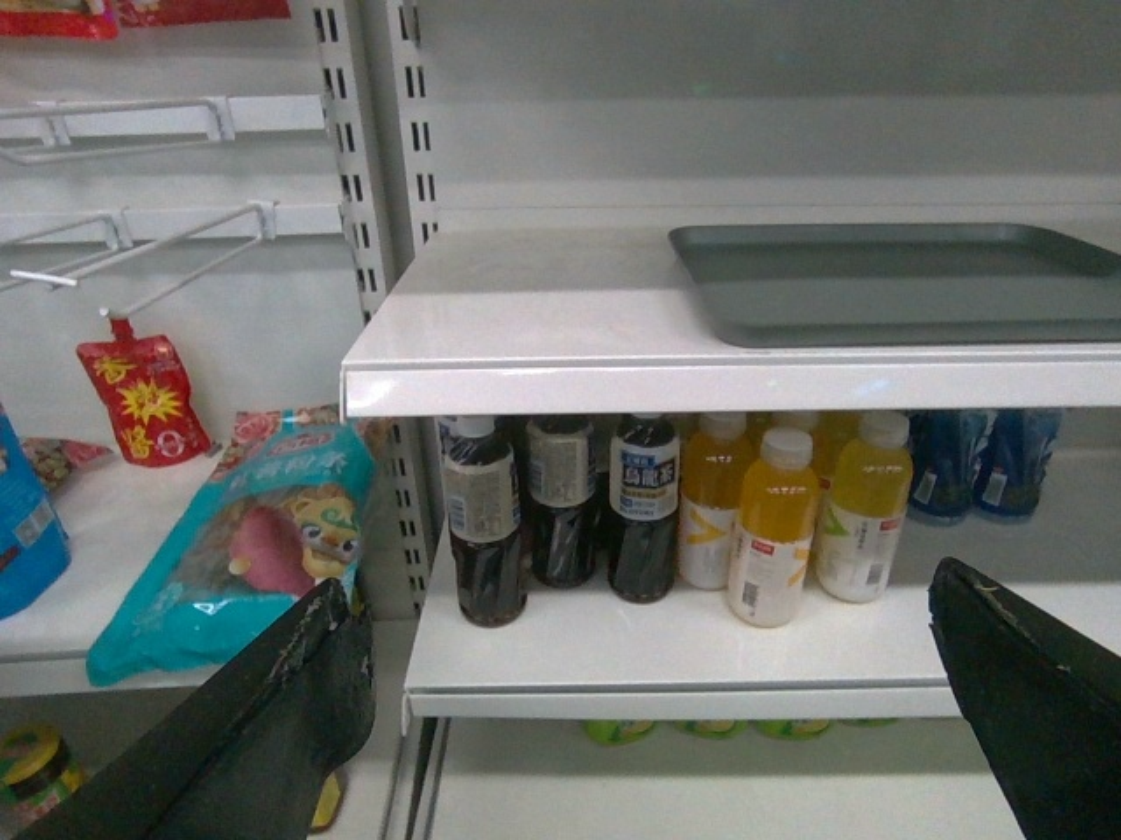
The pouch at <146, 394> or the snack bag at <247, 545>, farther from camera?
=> the pouch
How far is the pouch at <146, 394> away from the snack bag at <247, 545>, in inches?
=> ~11.4 in
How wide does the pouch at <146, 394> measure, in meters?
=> ~0.094 m
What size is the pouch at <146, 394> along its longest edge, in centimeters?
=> ~17.4 cm
